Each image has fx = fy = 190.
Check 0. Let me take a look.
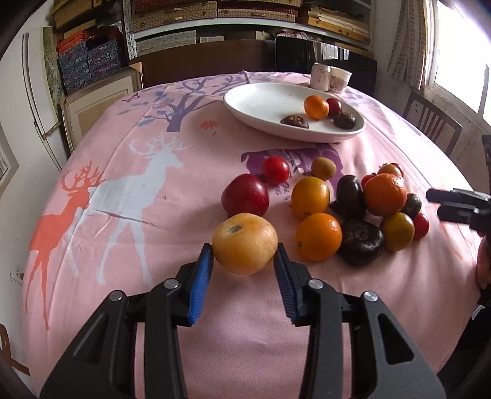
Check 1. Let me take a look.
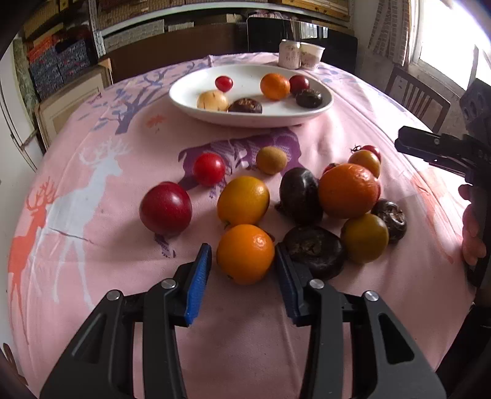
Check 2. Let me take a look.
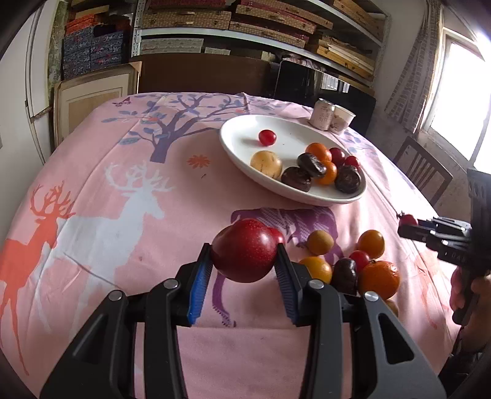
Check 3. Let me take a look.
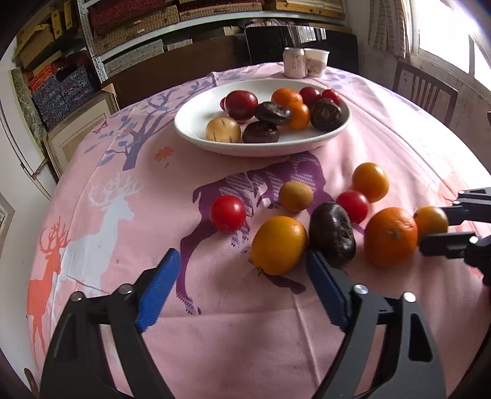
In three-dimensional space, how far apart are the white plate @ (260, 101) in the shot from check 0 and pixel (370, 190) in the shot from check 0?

28.8 centimeters

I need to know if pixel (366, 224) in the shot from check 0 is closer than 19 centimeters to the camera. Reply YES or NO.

YES

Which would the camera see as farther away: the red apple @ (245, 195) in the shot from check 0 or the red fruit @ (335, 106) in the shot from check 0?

the red fruit

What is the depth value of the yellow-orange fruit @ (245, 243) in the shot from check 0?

10.4 centimeters

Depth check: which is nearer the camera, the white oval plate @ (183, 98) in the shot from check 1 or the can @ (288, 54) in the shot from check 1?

the white oval plate

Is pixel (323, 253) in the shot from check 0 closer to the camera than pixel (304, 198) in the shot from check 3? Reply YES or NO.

YES

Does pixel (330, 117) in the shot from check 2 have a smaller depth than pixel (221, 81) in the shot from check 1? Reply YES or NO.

NO

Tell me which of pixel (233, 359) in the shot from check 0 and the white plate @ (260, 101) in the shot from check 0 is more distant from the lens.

the white plate @ (260, 101) in the shot from check 0

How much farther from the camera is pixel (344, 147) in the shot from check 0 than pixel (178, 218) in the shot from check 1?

13.1 centimeters

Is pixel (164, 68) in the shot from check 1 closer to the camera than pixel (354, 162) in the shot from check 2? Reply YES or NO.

NO

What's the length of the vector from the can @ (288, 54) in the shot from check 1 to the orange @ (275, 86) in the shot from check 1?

29.5 centimeters

